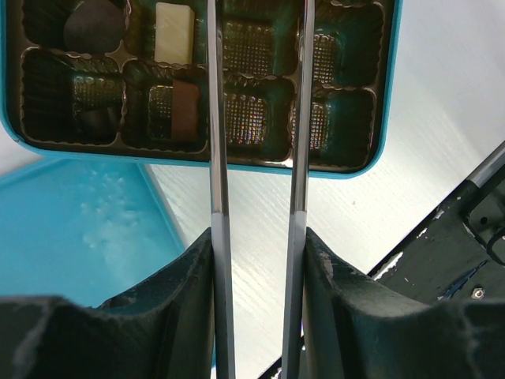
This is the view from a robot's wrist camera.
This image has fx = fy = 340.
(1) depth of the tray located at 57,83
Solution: That's 6.6 inches.
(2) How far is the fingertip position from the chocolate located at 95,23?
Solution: Around 5.4 inches, I'd say.
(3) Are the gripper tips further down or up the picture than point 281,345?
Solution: The gripper tips are further up in the picture.
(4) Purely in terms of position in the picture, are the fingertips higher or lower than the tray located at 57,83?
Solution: The fingertips are lower in the picture.
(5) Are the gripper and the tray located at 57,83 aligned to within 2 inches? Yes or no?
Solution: no
